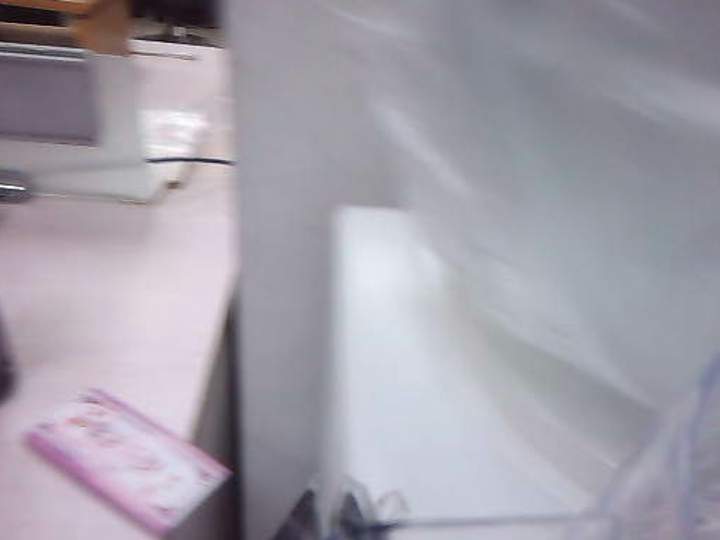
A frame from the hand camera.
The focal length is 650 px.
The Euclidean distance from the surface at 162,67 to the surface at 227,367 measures 73 centimeters.
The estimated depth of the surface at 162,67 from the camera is 114 centimeters.
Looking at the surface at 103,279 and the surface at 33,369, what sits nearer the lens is the surface at 33,369.
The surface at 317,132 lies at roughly 38 centimeters from the camera.
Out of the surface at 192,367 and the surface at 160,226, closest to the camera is the surface at 192,367.
